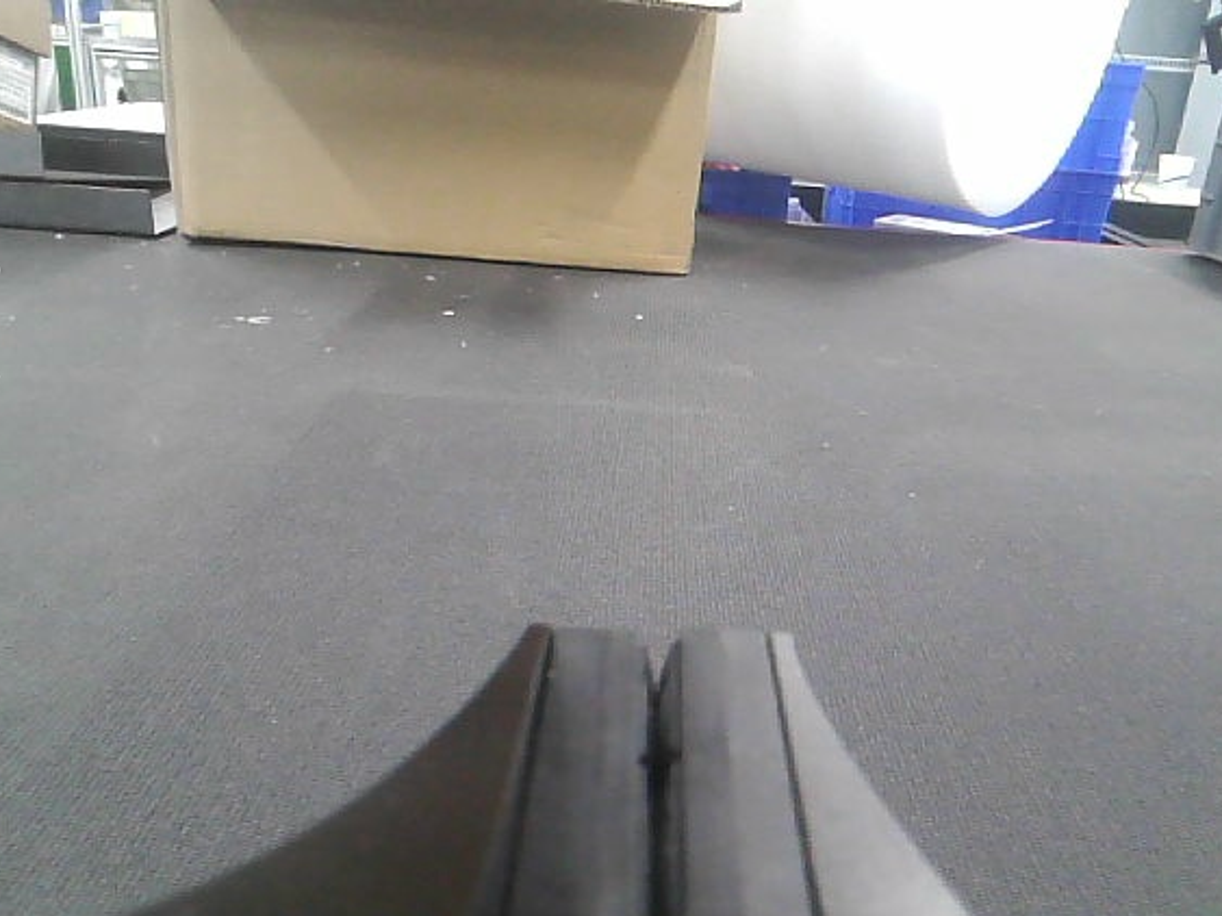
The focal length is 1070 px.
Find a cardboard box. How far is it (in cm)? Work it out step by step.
Pixel: (459, 129)
Edges: (170, 136), (704, 136)
Span in the image = 704 − 170 = 534 px
Physical span ≈ 44.4 cm
Distance = focal length × physical span / span in the image = 1070 × 44.4 / 534 = 89.0 cm
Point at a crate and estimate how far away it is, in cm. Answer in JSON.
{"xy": [739, 194], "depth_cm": 134.3}
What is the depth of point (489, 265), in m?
0.948
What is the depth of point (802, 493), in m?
0.532
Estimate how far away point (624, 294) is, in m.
0.899
